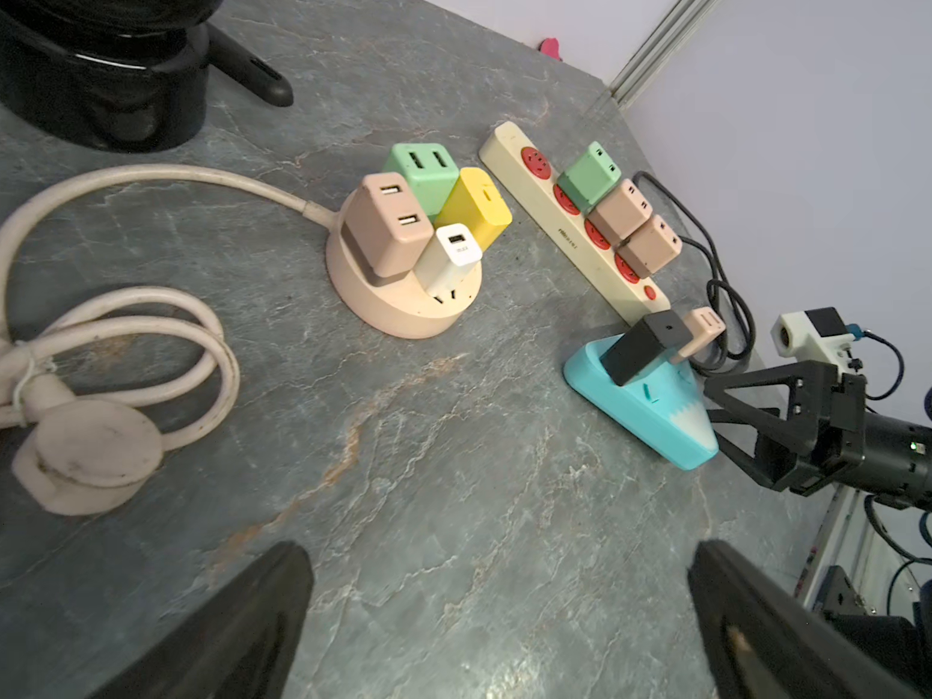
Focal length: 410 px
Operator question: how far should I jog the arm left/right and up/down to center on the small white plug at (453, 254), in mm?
In the wrist camera view, aligning the jaws with the small white plug at (453, 254) takes a move of 22 millimeters to the left and 21 millimeters up.

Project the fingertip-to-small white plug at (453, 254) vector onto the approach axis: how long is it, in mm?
Moving straight along its axis, the tool tip reaches the level of the small white plug at (453, 254) after 164 millimeters.

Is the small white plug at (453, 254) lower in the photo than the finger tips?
No.

